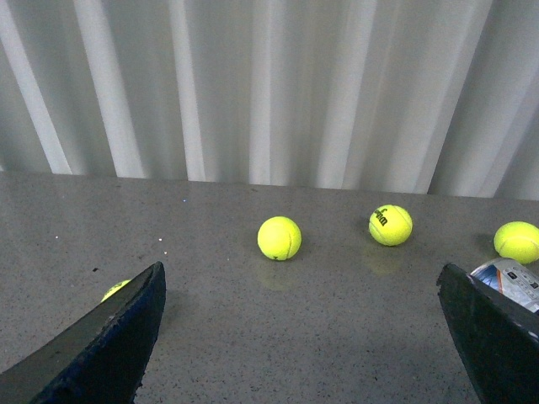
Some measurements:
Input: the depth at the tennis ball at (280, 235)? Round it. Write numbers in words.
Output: twenty inches
